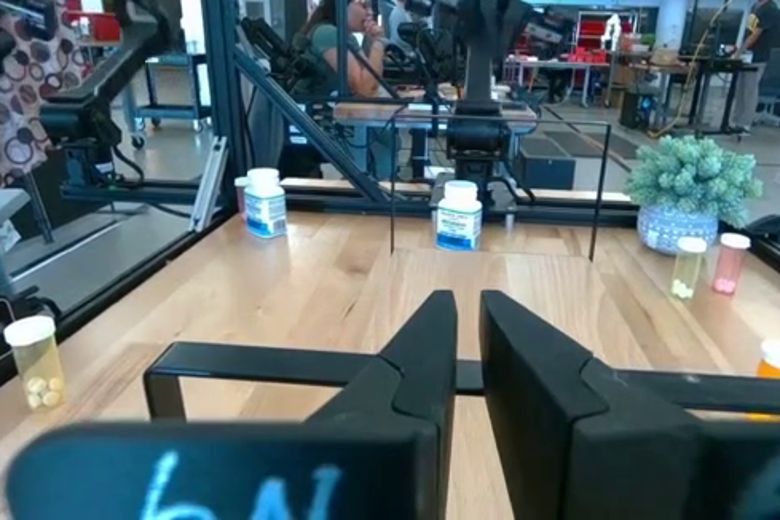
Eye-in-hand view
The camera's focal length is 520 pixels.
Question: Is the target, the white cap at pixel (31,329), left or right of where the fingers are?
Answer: Left!

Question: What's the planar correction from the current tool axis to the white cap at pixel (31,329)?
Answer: Shift 10.7 in to the left and 5.0 in down.

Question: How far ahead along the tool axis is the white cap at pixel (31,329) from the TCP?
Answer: That'd be 7.9 in.

